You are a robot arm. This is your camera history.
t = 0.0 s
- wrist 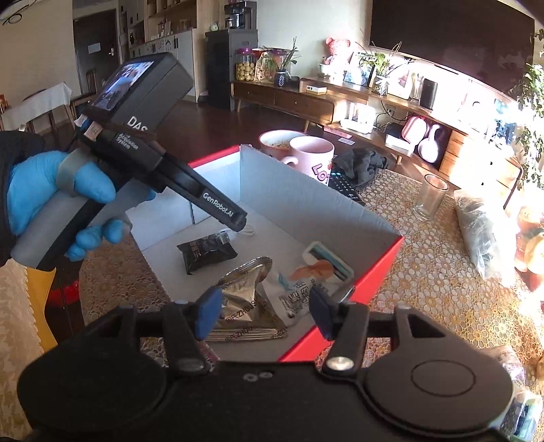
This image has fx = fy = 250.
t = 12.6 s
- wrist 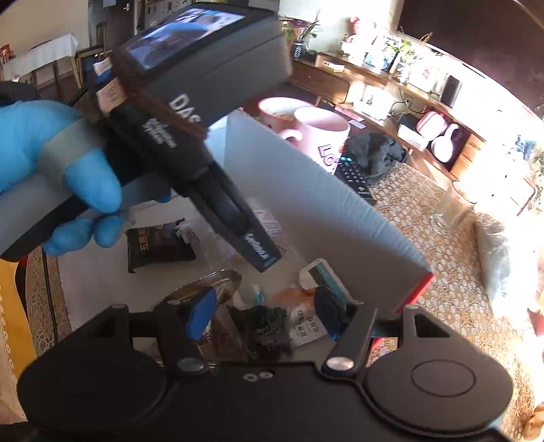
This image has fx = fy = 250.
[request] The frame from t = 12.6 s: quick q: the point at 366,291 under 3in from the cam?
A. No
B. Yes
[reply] A
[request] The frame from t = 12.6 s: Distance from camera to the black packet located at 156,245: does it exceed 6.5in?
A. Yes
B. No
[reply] A
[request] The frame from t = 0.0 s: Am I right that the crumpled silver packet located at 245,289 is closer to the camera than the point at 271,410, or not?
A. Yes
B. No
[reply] B
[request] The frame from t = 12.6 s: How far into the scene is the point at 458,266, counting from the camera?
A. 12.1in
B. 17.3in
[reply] A
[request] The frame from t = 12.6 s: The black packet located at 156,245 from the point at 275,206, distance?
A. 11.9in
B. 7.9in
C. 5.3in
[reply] C
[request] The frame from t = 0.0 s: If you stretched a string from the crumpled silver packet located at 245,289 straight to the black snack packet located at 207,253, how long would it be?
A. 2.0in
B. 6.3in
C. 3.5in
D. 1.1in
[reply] C
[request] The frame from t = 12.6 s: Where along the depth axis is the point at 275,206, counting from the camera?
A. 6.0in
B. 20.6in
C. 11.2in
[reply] C
